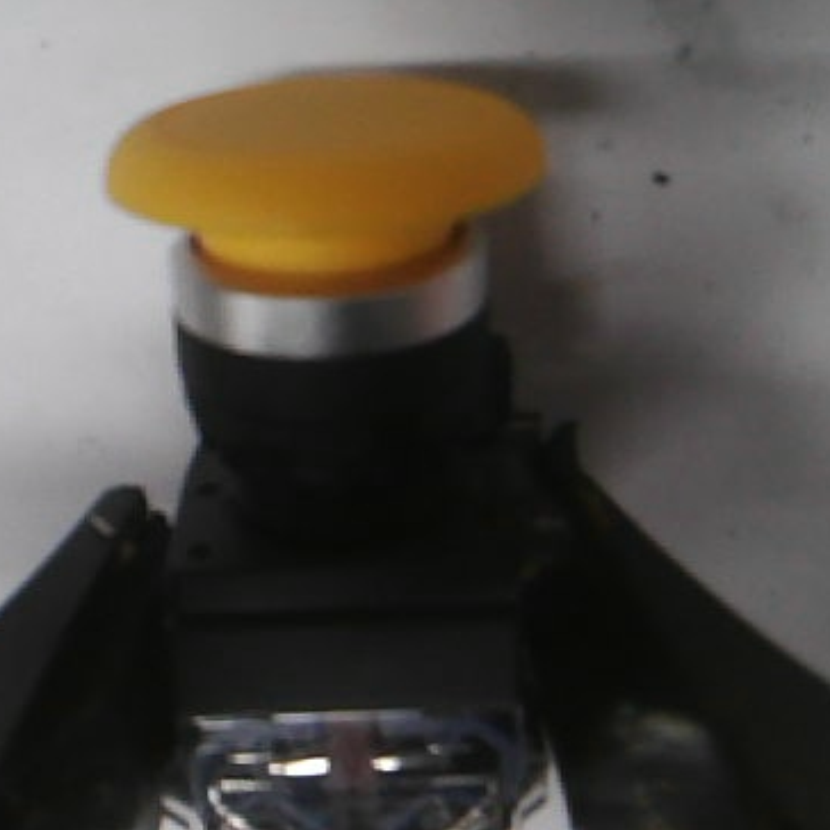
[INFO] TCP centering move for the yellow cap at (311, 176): Left 0.4cm / up 4.5cm
